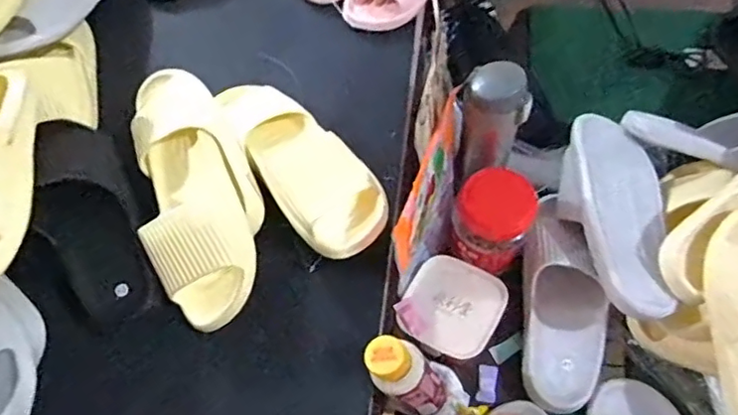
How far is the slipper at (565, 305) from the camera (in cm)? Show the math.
Edge pixels: (556, 195), (556, 414)
True size across the view: about 25.9 cm
Apparent size = 414 - 195 = 219 px
Focal length: about 590 px
Depth = focal length * true size / apparent size = 590 * 25.9 / 219 = 69.8 cm
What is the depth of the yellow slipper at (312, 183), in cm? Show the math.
Edge pixels: (243, 85), (366, 248)
True size across the view: about 24.2 cm
Apparent size = sqrt((366 - 243)^2 + (248 - 85)^2) = 204 px
Depth = focal length * true size / apparent size = 590 * 24.2 / 204 = 70.0 cm
